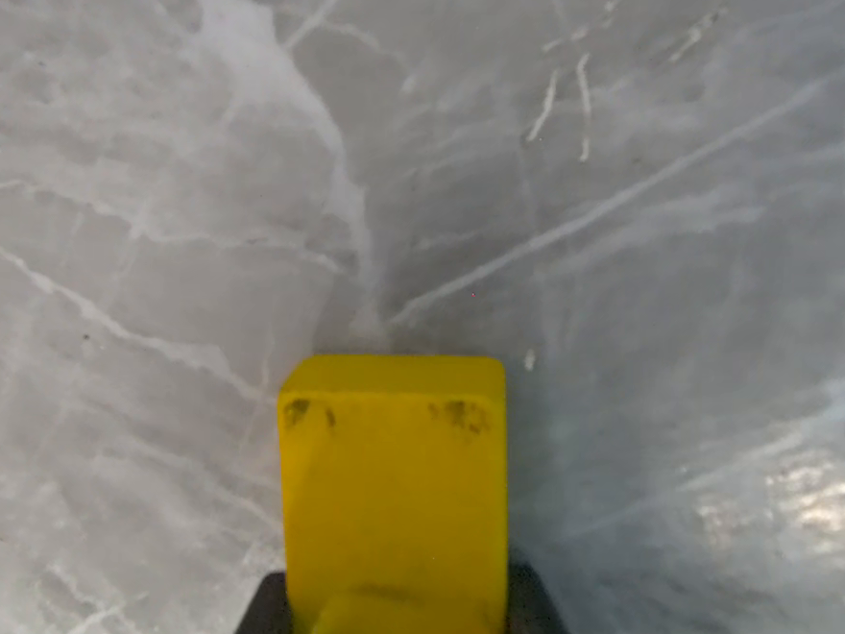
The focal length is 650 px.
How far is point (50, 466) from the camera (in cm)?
10.7
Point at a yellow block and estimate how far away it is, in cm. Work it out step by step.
Pixel: (390, 426)
Edges: (288, 593), (505, 591)
Size in pixels = √((505 − 288)² + (593 − 591)²) = 217 px
Real size ≈ 2.8 cm
Depth = focal length × real size ÷ size in pixels = 650 × 2.8 ÷ 217 = 8.4 cm
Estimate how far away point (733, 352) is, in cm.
8.7
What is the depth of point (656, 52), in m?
0.085
